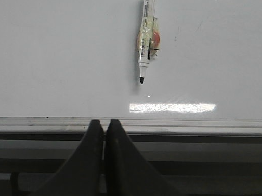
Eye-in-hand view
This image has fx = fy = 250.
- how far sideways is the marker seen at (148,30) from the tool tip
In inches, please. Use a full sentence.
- The lateral move that lines the hand up with the marker seen at (148,30) is 2.3 inches right.
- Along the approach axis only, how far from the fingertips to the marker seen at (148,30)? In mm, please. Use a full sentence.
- The along-axis distance from the fingertips to the marker seen at (148,30) works out to 221 millimetres.
